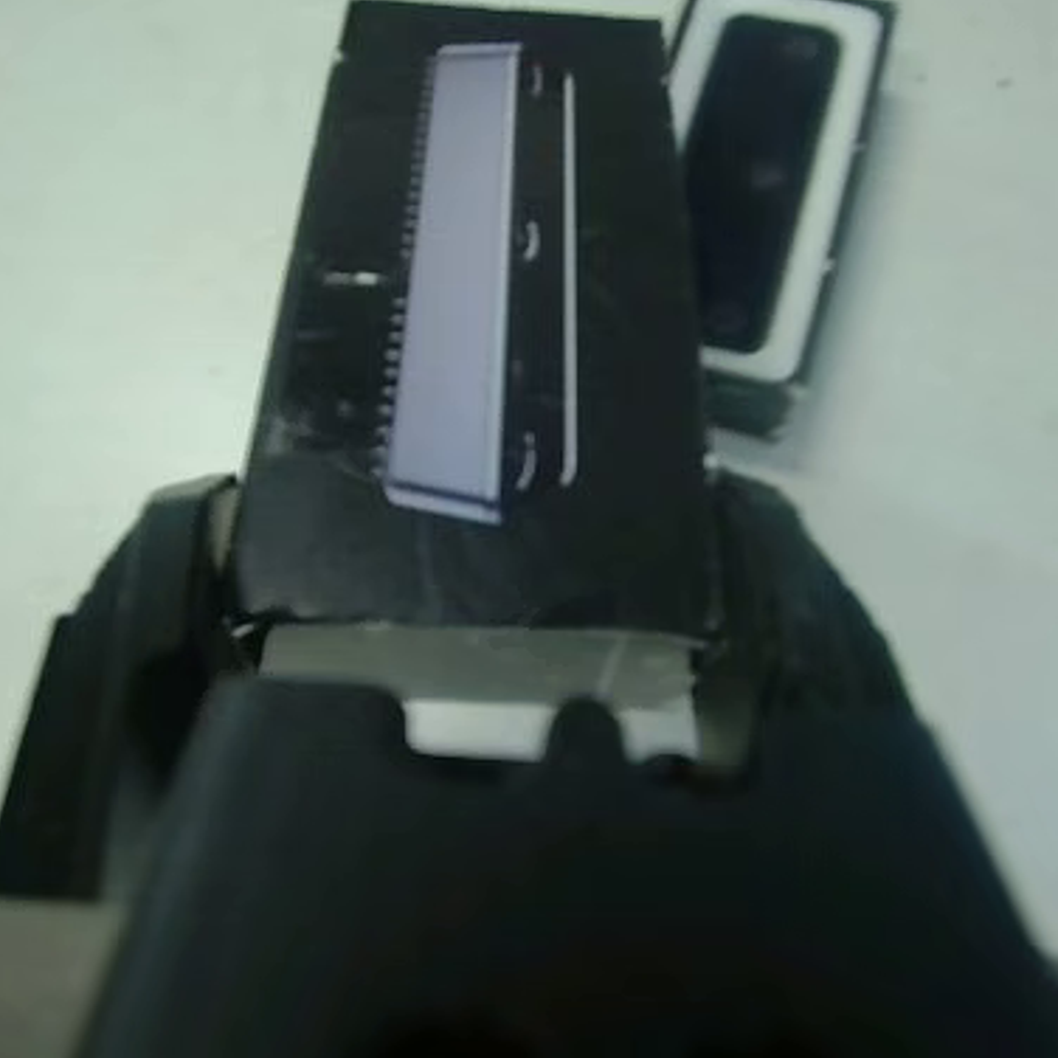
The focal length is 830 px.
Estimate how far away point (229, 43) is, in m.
0.250
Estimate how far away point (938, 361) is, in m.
0.196
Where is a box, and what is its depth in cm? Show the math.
Position in the image: (476, 454)
Endpoints: (274, 346), (699, 346)
Apparent span = 699 − 274 = 425 px
Actual span ≈ 5.3 cm
Depth = focal length × actual span ÷ apparent span = 830 × 5.3 ÷ 425 = 10.4 cm
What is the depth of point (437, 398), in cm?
9.9
